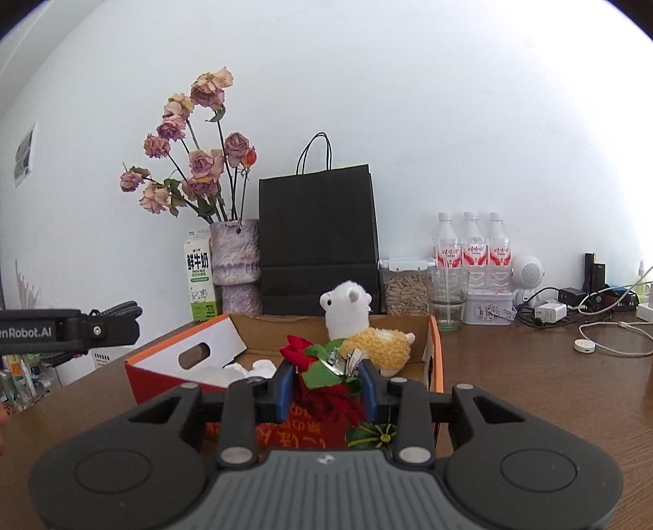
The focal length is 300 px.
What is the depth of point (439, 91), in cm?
59.0
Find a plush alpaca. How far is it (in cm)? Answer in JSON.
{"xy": [345, 306], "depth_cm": 37.8}
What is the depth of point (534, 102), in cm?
52.7
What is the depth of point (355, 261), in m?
0.608
